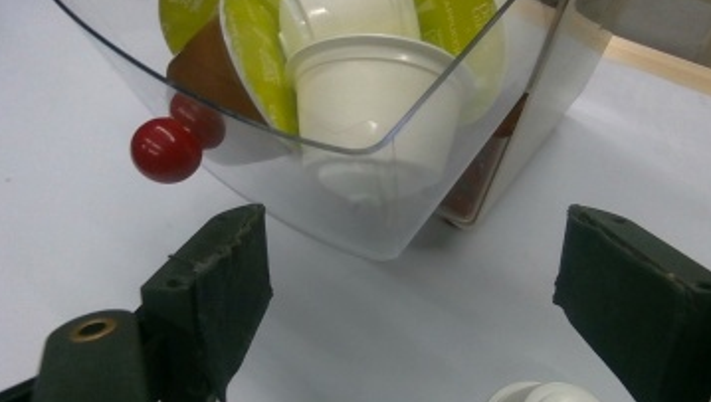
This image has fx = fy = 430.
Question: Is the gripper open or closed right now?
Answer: It's open.

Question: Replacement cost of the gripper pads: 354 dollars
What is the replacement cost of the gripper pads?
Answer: The gripper pads cost 354 dollars to replace.

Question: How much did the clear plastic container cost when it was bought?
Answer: Can't tell from the photo.

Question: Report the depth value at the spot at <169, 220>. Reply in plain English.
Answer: The spot at <169, 220> sits about 23.5cm away.

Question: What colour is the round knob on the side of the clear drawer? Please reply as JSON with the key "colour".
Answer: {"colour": "red"}

